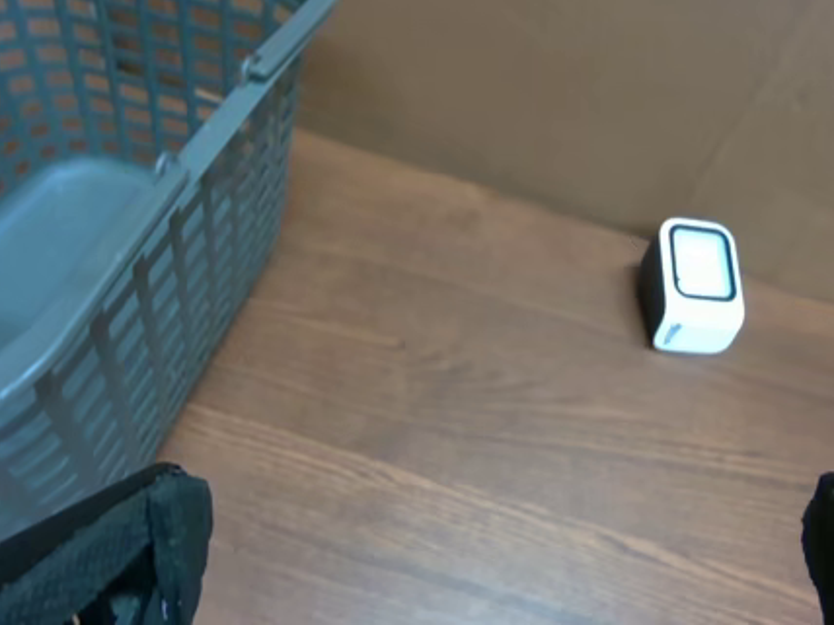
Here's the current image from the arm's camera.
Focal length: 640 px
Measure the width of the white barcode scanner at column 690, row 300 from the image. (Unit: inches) Roughly 4.1 in.
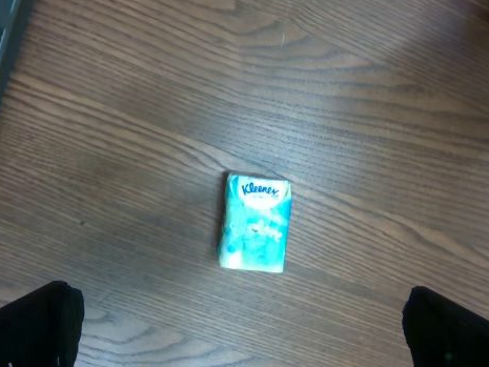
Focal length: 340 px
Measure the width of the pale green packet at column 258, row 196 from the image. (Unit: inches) Roughly 2.0 in.
